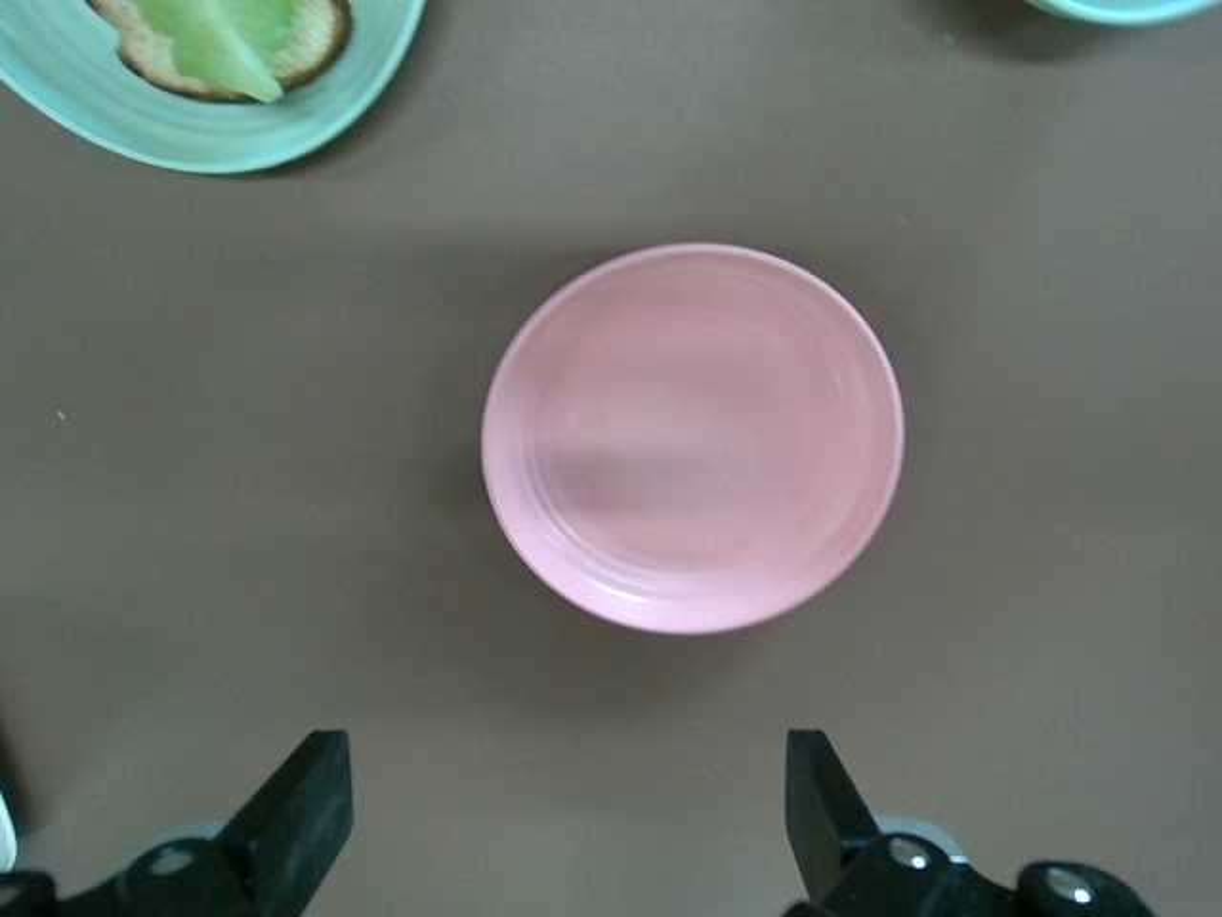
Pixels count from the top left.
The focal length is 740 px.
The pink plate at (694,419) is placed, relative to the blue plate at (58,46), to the right in this shot.
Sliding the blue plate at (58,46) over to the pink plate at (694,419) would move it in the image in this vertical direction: down.
